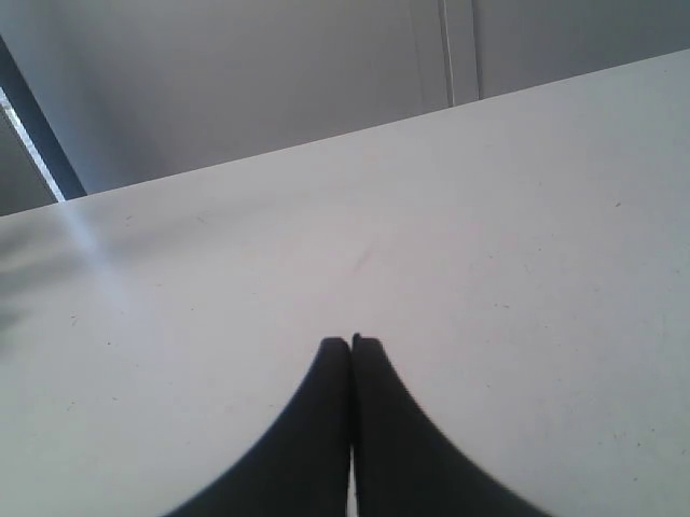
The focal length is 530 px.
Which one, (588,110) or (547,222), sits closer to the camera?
(547,222)

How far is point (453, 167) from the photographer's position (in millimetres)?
579

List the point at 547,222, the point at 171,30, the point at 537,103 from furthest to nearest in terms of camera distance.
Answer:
the point at 171,30
the point at 537,103
the point at 547,222

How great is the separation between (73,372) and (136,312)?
69mm

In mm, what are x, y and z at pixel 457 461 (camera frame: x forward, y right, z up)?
(72, 15, -31)

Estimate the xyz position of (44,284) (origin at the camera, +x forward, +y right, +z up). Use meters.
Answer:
(0.529, -0.295, -0.050)

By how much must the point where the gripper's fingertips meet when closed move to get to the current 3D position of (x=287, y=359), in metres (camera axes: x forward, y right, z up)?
(0.246, -0.040, -0.054)

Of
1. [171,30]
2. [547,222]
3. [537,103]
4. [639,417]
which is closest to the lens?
[639,417]

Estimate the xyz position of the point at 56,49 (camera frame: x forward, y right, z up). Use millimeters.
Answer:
(935, -499, 323)

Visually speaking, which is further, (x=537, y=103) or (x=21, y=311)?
(x=537, y=103)

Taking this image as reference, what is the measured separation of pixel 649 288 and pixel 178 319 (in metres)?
0.345

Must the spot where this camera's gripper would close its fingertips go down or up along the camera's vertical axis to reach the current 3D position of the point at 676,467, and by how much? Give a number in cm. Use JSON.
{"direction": "down", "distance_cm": 7.6}

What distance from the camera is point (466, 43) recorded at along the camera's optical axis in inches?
38.70

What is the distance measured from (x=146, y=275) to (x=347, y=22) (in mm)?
639

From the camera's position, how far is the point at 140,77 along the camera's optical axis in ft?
3.199

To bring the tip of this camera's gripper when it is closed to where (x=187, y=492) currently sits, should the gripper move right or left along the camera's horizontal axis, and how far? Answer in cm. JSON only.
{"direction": "left", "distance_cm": 8.6}

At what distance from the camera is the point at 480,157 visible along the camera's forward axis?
587 millimetres

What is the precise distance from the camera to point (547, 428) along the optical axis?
280 millimetres

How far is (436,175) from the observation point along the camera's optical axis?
572mm

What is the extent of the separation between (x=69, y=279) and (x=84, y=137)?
58.8 centimetres

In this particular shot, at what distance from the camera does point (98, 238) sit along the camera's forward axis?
0.602 meters

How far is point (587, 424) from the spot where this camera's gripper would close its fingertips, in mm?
211

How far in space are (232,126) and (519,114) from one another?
22.49 inches

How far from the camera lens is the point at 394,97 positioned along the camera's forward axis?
3.380 feet

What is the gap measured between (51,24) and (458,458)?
106.0cm

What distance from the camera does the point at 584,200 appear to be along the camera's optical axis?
463mm

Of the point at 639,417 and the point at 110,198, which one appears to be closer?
the point at 639,417
